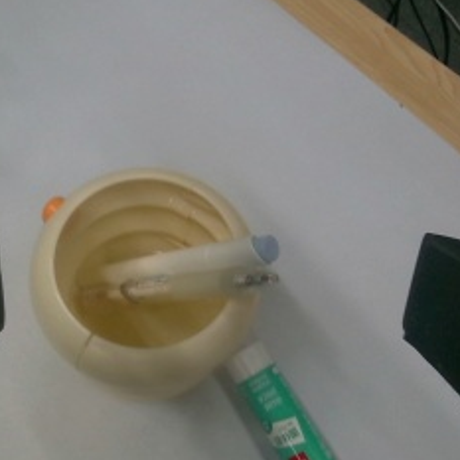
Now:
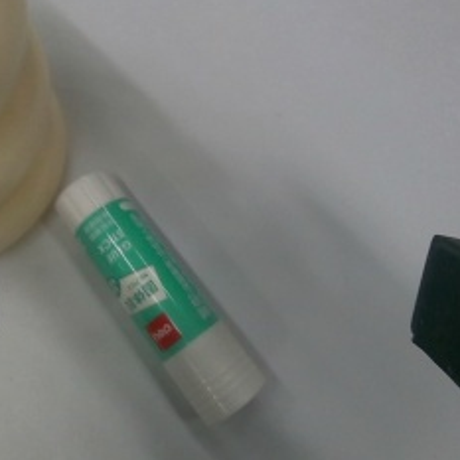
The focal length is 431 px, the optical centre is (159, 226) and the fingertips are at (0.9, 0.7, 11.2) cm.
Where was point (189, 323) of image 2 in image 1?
out of view
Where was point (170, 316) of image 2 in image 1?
[307, 454]
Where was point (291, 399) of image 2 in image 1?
out of view
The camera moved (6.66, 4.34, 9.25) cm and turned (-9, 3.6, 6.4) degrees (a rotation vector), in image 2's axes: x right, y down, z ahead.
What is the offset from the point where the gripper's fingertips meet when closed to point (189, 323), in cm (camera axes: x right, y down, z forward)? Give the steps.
In image 1: out of view, so can't triangulate
Depth ≈ 14.1 cm
Right of the camera = (x - centre x) · depth / focal length = (189 - 159) · 14.1 / 431 = 1.0 cm
Down from the camera = (y - centre y) · depth / focal length = (323 - 226) · 14.1 / 431 = 3.2 cm
Offset = (right, down, depth) - fingertips = (1.0, 3.2, 14.1) - (0.9, 0.7, 11.2) = (0.1, 2.5, 2.9) cm
Between the fingers? no
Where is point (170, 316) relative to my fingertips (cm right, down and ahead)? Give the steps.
In image 1: (307, 454)
Lens distortion: small
With the camera's turn undone = (307, 454) rotated by (9, -3.6, -6.4) degrees = (288, 355)
Parallax in x = 288 - 170 = 118 px
Pixels from centre = 288 - 159 = 129 px
Depth = (focal length · move right - pixels from centre · move ahead) / parallax = (431 · 6.66 - 129 · 9.25) / 118 = (2870.46 - 1193.25) / 118 = 1677.21 / 118 = 14.2 cm
Right of the camera = (x - centre x) · depth / focal length = (170 - 159) · 14.2 / 431 = 0.4 cm
Down from the camera = (y - centre y) · depth / focal length = (316 - 226) · 14.2 / 431 = 3.0 cm
Offset = (right, down, depth) - fingertips = (0.4, 3.0, 14.2) - (0.9, 0.7, 11.2) = (-0.5, 2.3, 3.0) cm
Between the fingers? no
